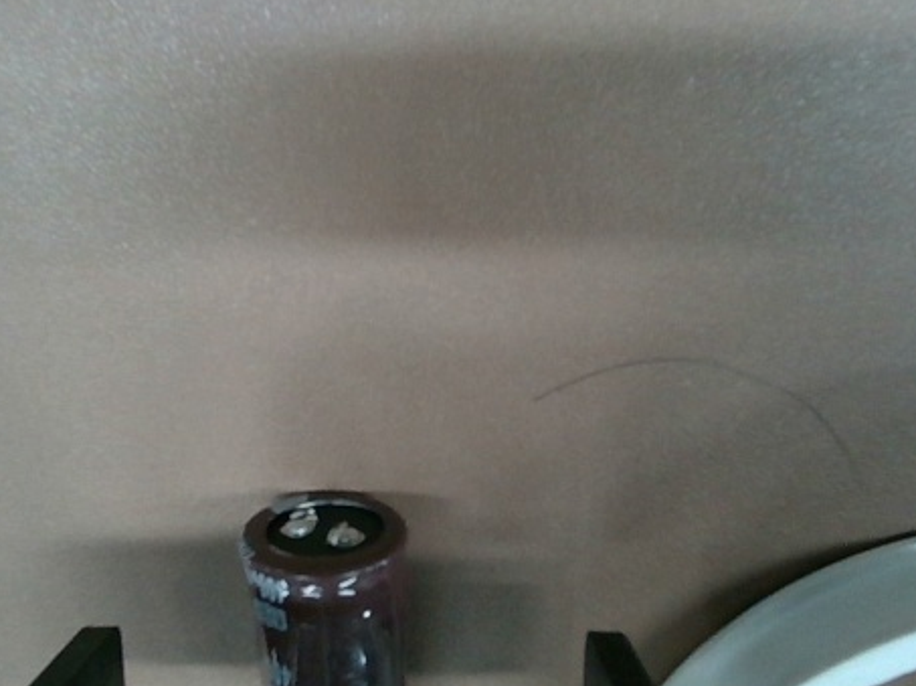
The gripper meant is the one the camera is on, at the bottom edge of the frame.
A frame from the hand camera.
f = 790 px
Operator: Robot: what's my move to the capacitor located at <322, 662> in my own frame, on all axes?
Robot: Move the gripper 3mm to the left, 16mm up and 29mm back.
